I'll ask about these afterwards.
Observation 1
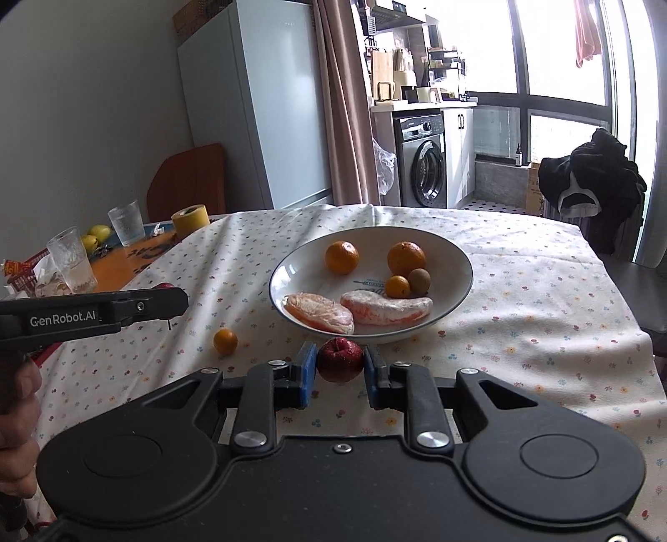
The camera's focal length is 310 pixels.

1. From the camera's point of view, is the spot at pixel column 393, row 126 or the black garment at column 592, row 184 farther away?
The spot at pixel column 393, row 126
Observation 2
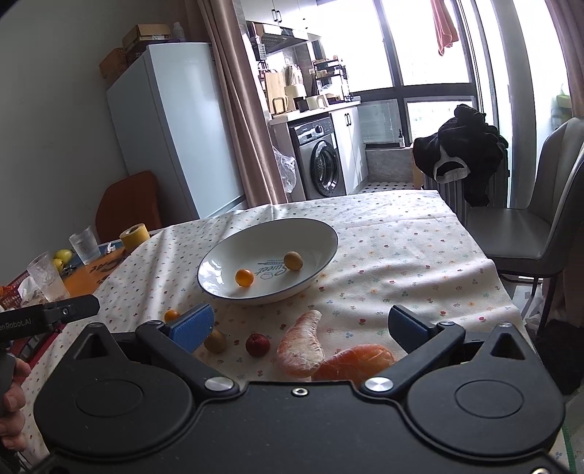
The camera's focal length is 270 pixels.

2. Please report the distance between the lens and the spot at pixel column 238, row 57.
Approximately 1186 millimeters
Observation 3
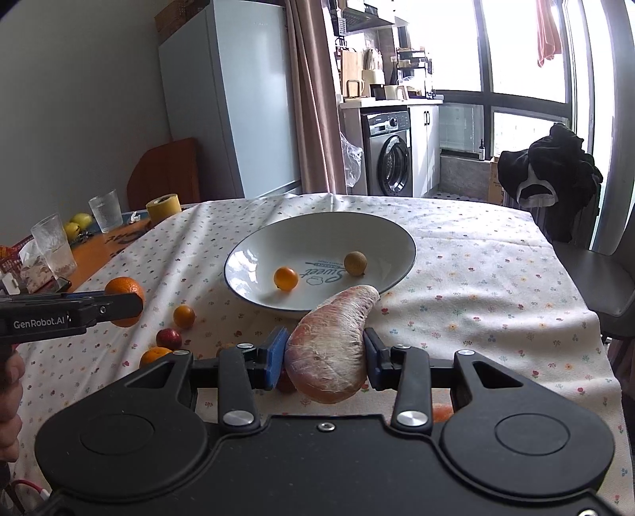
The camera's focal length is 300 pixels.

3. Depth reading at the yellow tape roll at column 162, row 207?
Approximately 585 millimeters
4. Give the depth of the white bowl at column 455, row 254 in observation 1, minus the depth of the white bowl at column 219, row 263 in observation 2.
-93 millimeters
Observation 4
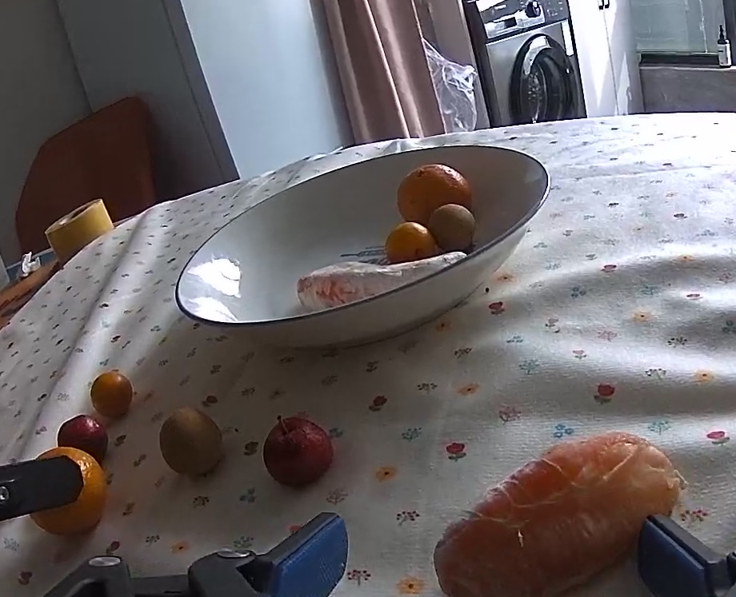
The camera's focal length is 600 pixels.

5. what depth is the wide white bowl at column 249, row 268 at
Approximately 368 millimeters
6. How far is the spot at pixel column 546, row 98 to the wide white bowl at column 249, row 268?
Approximately 1804 millimeters
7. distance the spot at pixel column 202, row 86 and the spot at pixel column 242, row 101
Approximately 91 millimeters
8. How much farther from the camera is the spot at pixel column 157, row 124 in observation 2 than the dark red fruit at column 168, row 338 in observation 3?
768 millimeters
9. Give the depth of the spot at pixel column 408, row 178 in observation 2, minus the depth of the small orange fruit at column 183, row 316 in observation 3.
2380 millimeters
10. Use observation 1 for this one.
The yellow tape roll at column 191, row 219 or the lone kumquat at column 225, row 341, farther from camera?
The yellow tape roll
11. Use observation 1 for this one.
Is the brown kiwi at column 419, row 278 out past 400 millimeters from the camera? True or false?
False
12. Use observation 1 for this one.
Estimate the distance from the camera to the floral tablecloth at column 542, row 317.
Approximately 262 millimeters
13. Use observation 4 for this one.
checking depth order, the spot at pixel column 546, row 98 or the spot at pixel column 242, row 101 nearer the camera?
The spot at pixel column 242, row 101
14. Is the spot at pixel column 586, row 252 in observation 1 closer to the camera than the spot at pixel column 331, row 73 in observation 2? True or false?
True
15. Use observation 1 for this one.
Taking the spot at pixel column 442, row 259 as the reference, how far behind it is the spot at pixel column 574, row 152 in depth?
Approximately 539 millimeters
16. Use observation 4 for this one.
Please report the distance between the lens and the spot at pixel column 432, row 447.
Approximately 207 millimeters
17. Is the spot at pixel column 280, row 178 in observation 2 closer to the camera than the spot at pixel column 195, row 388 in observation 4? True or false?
False
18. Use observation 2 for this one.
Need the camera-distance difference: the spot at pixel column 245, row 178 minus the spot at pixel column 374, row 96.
Approximately -1168 millimeters
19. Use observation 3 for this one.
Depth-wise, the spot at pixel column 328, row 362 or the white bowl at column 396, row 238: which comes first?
The spot at pixel column 328, row 362
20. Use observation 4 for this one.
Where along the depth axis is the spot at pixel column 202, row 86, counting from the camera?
Approximately 1087 millimeters
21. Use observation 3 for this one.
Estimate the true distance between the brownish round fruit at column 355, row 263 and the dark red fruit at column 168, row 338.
Approximately 208 millimeters
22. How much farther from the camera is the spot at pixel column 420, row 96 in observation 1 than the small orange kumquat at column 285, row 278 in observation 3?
1461 millimeters
